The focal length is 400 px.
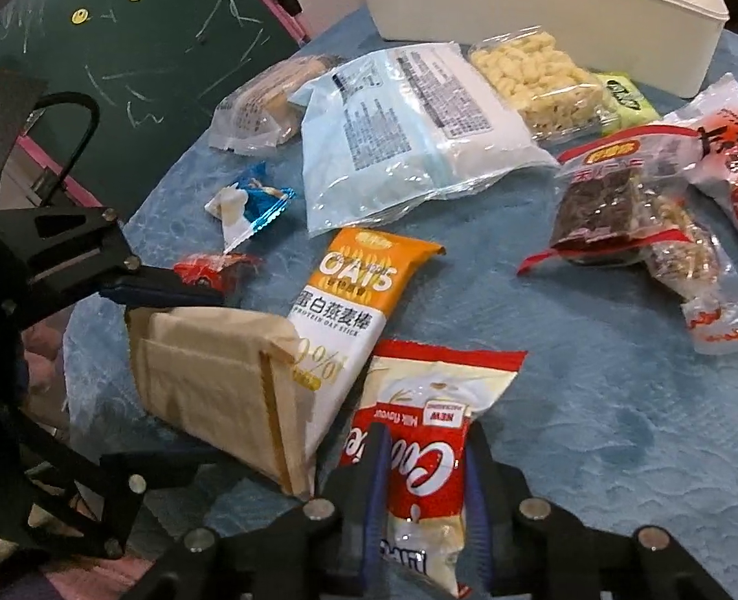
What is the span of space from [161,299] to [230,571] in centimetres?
12.8

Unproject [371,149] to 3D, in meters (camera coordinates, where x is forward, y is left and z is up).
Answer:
(0.194, 0.000, 0.078)

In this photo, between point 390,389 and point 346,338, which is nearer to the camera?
point 390,389

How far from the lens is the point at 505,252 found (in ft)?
0.578

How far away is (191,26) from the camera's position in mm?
525

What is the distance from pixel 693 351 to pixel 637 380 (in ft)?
0.105

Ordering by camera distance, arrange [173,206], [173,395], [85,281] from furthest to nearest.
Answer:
[173,206] → [173,395] → [85,281]

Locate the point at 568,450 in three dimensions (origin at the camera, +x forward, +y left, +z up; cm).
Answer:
(12.6, -7.3, -5.6)

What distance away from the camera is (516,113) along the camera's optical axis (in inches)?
7.38

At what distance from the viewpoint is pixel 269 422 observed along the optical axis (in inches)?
4.89

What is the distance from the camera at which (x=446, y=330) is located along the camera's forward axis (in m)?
0.166

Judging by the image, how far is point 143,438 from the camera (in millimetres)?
184

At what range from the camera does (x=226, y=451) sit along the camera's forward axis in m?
0.141

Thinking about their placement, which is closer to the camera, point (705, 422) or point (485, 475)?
point (485, 475)

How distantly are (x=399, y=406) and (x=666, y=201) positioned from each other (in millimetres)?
133

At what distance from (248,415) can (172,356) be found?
5.1cm

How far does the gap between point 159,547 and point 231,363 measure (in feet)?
0.390

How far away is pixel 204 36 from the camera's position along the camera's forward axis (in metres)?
0.546

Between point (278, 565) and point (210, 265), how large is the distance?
0.165m

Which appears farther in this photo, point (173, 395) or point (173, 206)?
point (173, 206)

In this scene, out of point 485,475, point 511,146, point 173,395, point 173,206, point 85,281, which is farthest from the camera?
point 173,206

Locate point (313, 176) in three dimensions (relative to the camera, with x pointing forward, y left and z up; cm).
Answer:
(20.5, 3.1, 6.6)

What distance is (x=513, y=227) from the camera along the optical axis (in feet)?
0.596
